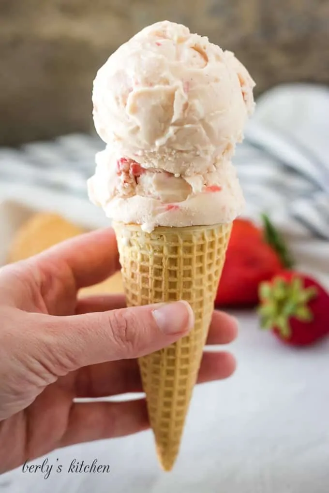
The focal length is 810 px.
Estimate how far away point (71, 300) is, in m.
0.45
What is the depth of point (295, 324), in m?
0.54
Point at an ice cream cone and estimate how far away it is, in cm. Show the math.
Location: (172, 281)
Endpoints: (168, 469), (174, 228)
Size in pixels = √((174 - 168)² + (469 - 228)²) = 241 px
Physical size ≈ 11.6 cm
Distance from the camera = focal length × physical size / size in pixels = 810 × 11.6 / 241 = 39.0 cm
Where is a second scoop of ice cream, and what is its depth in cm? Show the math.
Location: (163, 194)
Endpoints: (88, 186), (244, 202)
Size in pixels = √((244 - 88)² + (202 - 186)²) = 157 px
Physical size ≈ 7.0 cm
Distance from the camera = focal length × physical size / size in pixels = 810 × 7.0 / 157 = 36.1 cm
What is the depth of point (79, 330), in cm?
35.7
